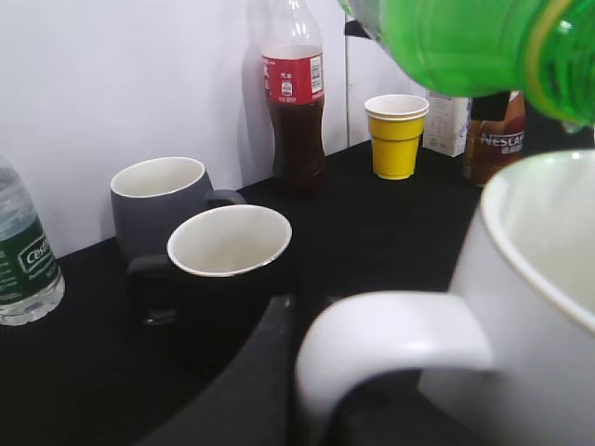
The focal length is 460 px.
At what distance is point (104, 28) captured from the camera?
1.315 feet

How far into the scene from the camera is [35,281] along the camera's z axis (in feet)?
1.16

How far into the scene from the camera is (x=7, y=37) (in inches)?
14.18

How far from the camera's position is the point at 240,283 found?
0.890 feet

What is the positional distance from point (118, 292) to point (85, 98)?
174 millimetres

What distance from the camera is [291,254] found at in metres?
0.29

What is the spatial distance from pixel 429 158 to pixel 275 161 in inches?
8.02

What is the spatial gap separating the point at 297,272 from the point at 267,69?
0.24 metres

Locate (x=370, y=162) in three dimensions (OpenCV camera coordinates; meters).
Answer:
(0.094, -0.059, 0.589)

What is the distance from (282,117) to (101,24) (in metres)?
0.18

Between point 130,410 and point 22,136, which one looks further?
point 22,136

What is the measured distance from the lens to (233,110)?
50.9cm

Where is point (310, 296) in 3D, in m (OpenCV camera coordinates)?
(0.010, 0.070, 0.360)

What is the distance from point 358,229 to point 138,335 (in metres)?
0.22

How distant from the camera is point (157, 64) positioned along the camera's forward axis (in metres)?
0.44

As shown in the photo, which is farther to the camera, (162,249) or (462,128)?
(462,128)

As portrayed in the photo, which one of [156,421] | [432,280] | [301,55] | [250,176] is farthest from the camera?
[250,176]

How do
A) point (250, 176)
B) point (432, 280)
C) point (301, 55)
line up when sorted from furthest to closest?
1. point (250, 176)
2. point (301, 55)
3. point (432, 280)

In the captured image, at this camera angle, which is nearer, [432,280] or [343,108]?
[432,280]

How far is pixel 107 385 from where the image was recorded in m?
0.30

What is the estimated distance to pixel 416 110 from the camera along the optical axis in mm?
532

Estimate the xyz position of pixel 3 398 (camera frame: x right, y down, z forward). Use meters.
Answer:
(-0.187, 0.121, 0.293)

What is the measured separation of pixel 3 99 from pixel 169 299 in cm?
21.9
